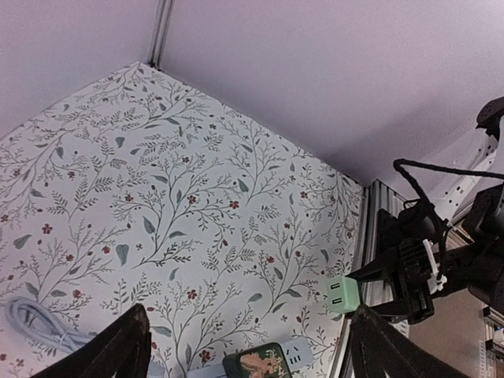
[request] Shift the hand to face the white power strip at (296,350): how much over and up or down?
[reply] Right: 6.3 centimetres, down: 25.1 centimetres.
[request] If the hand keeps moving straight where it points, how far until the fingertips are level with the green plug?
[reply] About 12.7 centimetres.
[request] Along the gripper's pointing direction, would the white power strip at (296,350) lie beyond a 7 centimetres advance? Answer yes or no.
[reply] Yes.
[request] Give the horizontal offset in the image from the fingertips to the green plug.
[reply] Right: 10.1 centimetres.
